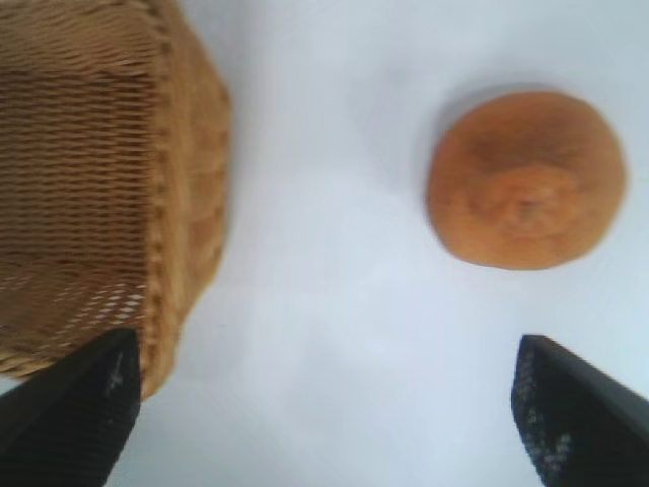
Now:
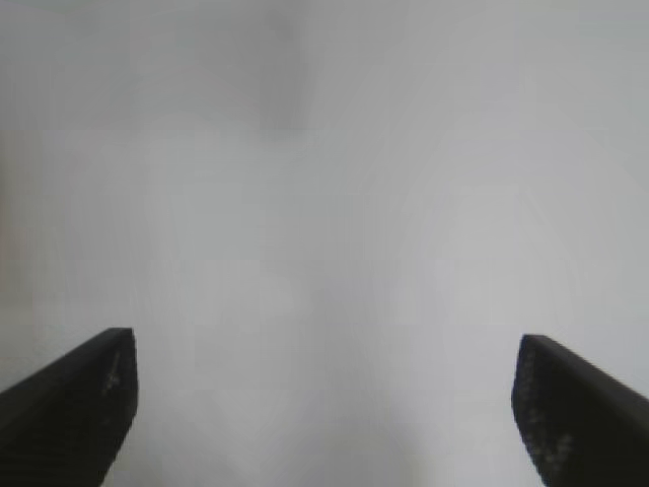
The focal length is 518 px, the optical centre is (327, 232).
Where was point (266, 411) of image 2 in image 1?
[479, 434]
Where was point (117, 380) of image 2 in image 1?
on the gripper
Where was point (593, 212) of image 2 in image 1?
out of view
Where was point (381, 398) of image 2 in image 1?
out of view
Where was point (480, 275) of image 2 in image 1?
out of view
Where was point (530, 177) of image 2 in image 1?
out of view
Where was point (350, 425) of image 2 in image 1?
out of view
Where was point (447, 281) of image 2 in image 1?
out of view
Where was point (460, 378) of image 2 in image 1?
out of view
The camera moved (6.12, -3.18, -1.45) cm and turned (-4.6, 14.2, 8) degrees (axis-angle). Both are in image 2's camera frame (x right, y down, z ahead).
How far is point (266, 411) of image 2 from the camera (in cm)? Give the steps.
Match in image 1: (479, 434)
Lens distortion: small
Without the rotation = (479, 434) rotated by (4.6, -14.2, -8) degrees = (366, 367)
Shift in x = 366 - 266 = 100 px
Pixels from centre = 366 - 327 = 39 px
Depth = (focal length · move right - pixels from centre · move ahead) / shift = (518 · 6.12 - 39 · (-1.45)) / 100 = (3170.16 - (-56.55)) / 100 = 3226.71 / 100 = 32.3 cm
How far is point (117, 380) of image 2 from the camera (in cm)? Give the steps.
Match in image 1: it moves with the camera, so can't triangulate
Depth ≈ 10.9 cm
